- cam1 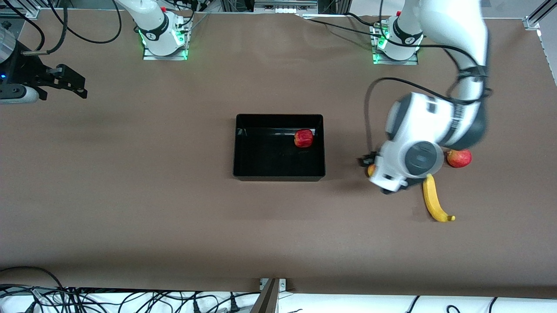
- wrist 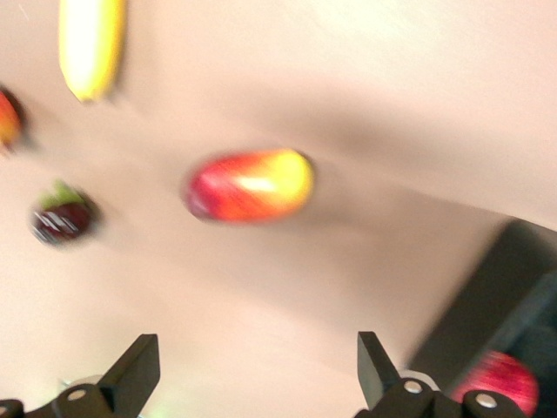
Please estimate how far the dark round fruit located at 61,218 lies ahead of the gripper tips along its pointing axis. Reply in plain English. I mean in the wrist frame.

The approach depth from the fingertips to the dark round fruit located at 61,218 is about 20.0 cm.

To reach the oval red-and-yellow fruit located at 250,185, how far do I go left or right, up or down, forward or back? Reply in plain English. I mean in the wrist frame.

Relative to the jaws and in their own frame, the oval red-and-yellow fruit located at 250,185 is 1.6 cm to the left, 7.5 cm up and 12.9 cm forward.

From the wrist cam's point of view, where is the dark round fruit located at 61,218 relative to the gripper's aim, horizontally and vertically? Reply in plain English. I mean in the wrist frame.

The in-plane displacement between the gripper axis and the dark round fruit located at 61,218 amounts to 22.7 cm to the left and 3.8 cm up.

